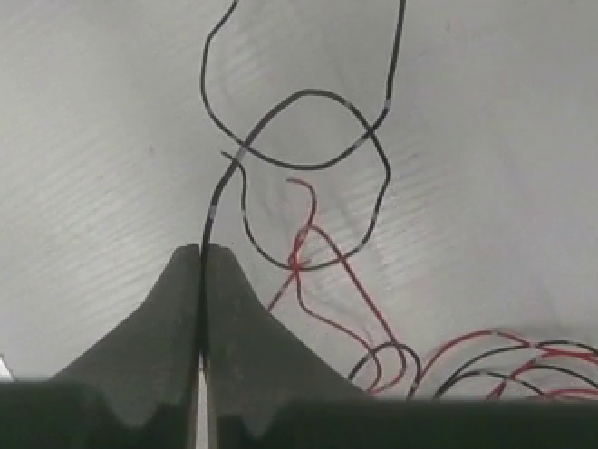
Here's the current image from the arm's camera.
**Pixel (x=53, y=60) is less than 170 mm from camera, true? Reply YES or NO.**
NO

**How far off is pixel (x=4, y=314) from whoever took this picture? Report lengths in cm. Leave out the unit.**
29.5

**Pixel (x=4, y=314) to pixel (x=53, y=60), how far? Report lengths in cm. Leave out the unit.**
11.0

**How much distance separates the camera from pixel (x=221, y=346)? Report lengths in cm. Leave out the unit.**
9.6

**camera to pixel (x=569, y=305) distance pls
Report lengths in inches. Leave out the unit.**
11.6

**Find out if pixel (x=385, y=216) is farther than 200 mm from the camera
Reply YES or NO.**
YES

